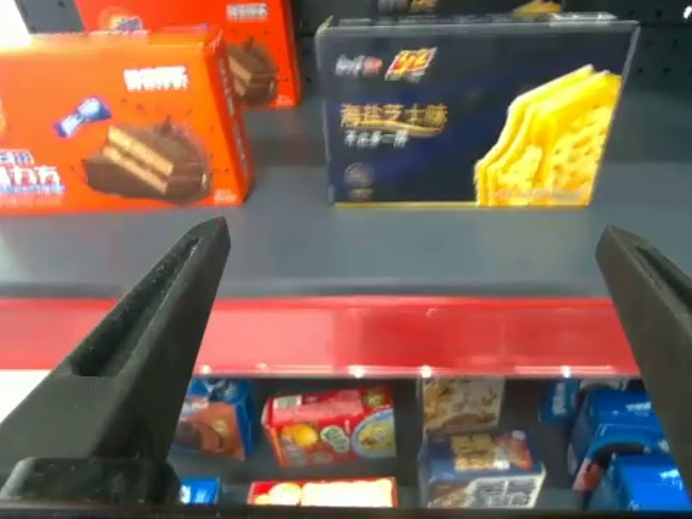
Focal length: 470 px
> Depth reading at the red shelf rail near (391,325)?
23.5 centimetres
> Between the surface at (532,232) and the red shelf rail near (391,325), how far is it?
10.0 centimetres
> which is nearer, the surface at (611,143) or the surface at (678,222)
the surface at (678,222)
